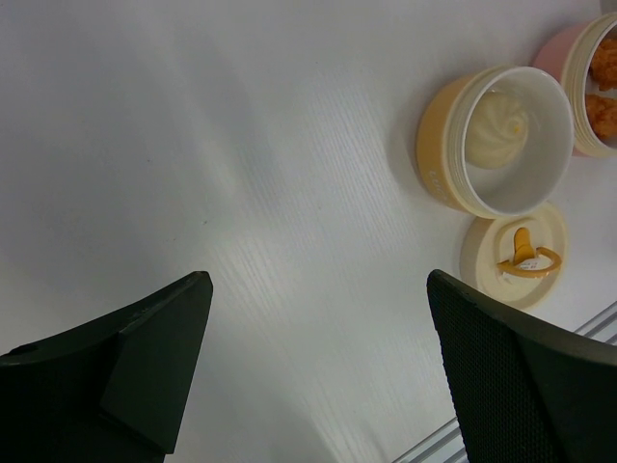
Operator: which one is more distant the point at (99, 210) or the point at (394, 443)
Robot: The point at (394, 443).
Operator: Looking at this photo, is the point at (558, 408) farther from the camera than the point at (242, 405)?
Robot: No.
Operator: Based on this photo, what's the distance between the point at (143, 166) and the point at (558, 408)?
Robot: Approx. 9.8 inches.
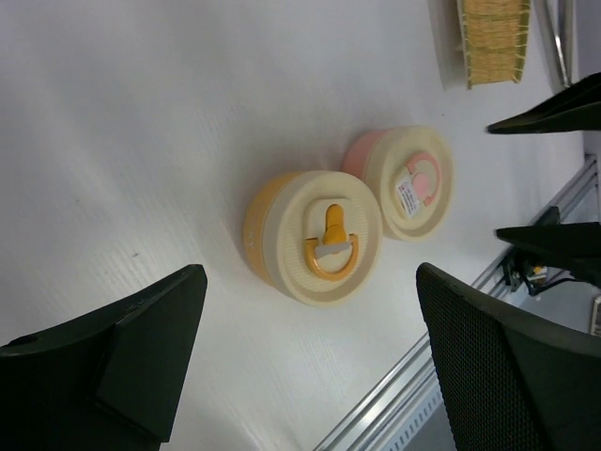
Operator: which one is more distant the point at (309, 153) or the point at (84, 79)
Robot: The point at (309, 153).
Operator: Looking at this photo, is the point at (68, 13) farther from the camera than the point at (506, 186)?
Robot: No.
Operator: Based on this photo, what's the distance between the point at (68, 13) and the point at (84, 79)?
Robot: Approx. 1.6 inches.
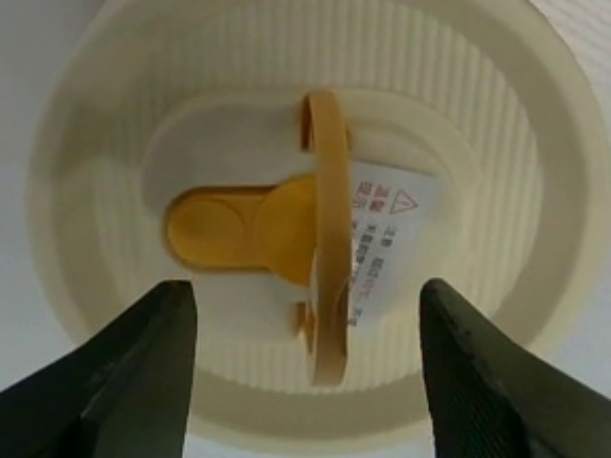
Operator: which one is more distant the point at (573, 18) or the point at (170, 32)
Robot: The point at (573, 18).
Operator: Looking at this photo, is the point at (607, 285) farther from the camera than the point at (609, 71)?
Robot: Yes.
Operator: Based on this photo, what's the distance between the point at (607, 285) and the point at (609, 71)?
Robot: Approx. 2.7 inches.
